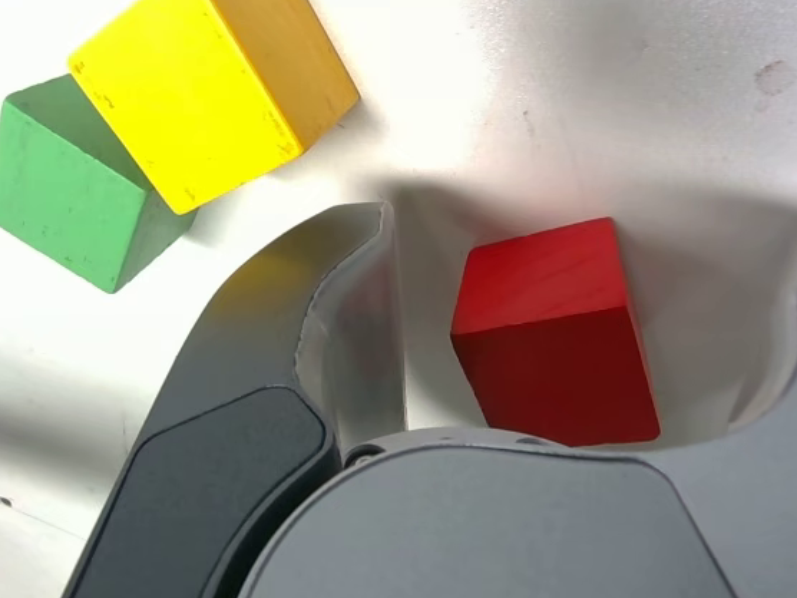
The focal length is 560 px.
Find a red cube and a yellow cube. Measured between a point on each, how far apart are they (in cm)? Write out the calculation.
Red cube: pixel (556, 333), depth ≈ 12.3 cm
Yellow cube: pixel (211, 66), depth ≈ 11.2 cm
Gap across the image ≈ 9.1 cm
Depth gap = 12.3 - 11.2 = 1.1 cm
Distance = √(gap across the image² + depth gap²) = √(9.1² + 1.1²) = 9.2 cm
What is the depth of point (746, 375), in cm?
16.2
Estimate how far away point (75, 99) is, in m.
0.14
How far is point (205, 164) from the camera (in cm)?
12.3
